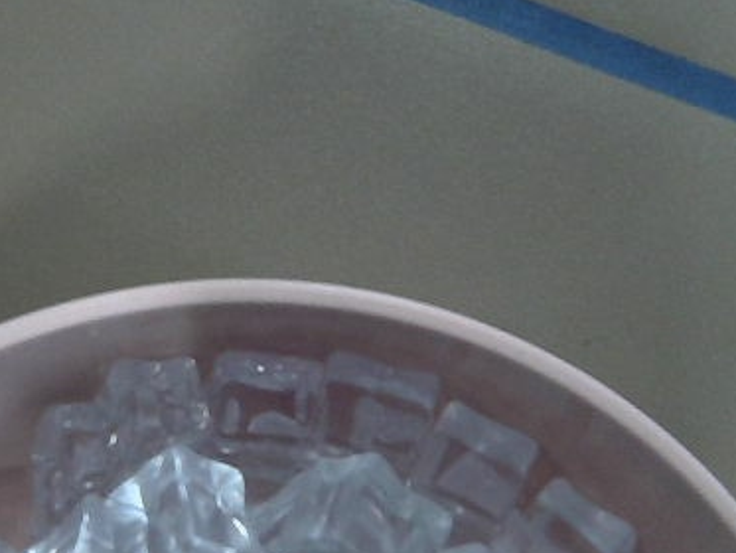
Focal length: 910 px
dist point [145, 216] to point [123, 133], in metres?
around 0.021 metres
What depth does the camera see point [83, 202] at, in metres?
around 0.227 metres
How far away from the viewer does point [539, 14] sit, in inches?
around 9.4 inches
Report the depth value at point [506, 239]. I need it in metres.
around 0.237 metres
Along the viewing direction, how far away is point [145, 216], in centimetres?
around 22.8 centimetres
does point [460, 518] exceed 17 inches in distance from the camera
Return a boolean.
false
